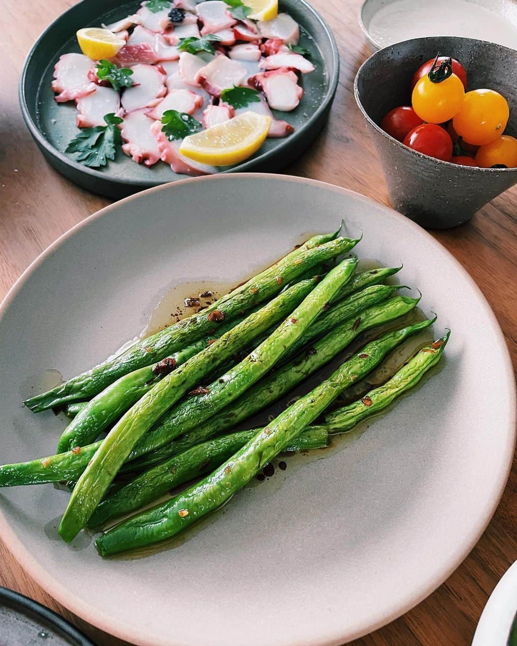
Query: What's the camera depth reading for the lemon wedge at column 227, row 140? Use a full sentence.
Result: The lemon wedge at column 227, row 140 lies at roughly 17.5 inches from the camera.
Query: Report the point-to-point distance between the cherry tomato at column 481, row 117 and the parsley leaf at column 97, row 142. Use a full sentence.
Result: As the crow flies, the cherry tomato at column 481, row 117 to the parsley leaf at column 97, row 142 is 8.2 inches.
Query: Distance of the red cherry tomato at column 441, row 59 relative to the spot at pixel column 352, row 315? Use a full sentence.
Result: The spot at pixel column 352, row 315 and the red cherry tomato at column 441, row 59 sit about 5.4 inches from each other.
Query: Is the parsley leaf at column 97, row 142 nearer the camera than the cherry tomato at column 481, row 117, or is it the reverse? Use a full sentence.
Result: Looking at the parsley leaf at column 97, row 142 and the cherry tomato at column 481, row 117, what sits nearer the lens is the cherry tomato.
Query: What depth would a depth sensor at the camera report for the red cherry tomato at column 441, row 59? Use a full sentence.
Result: From the lens, the red cherry tomato at column 441, row 59 is about 16.0 inches away.
